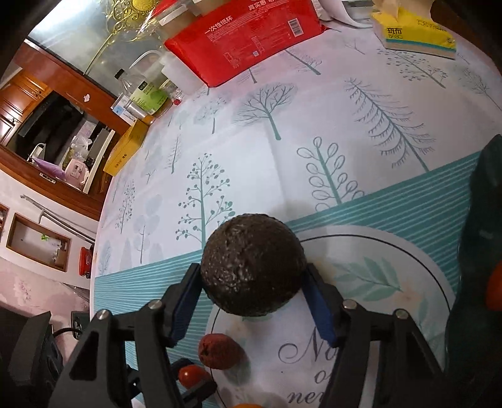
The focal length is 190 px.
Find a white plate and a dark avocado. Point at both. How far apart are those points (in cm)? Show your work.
White plate: pixel (375, 268), depth ≈ 9.9 cm
Dark avocado: pixel (253, 264), depth ≈ 8.7 cm
Gap in the image plane ≈ 7.8 cm
Depth gap = 9.9 - 8.7 = 1.2 cm
Straight-line distance = √(gap in the image plane² + depth gap²) = √(7.8² + 1.2²) = 7.9 cm
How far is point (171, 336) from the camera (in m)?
0.057
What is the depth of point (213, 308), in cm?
14.9
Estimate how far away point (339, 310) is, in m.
0.069
